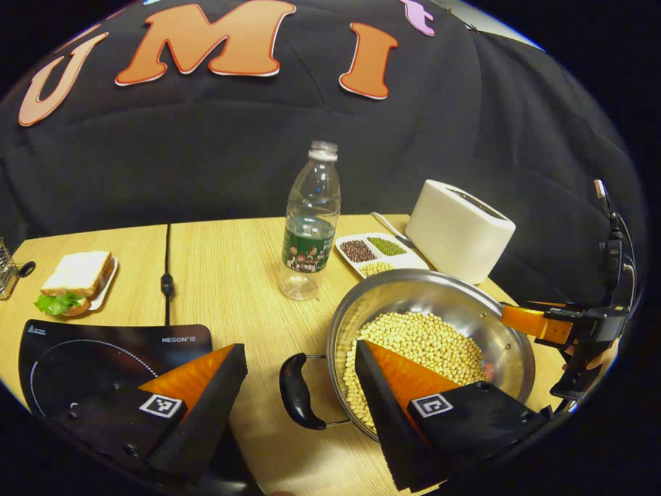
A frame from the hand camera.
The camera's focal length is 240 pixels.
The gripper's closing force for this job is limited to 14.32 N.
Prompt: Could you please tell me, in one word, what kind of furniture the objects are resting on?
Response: Table

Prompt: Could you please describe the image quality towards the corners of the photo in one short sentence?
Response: The corners are dark and the view is curved by a wide-angle lens.

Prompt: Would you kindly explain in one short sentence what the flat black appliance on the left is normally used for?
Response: It is normally used for heating cookware to cook food.

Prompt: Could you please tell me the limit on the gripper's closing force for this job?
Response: 14.32 N

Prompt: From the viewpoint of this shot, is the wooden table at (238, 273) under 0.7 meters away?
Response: yes

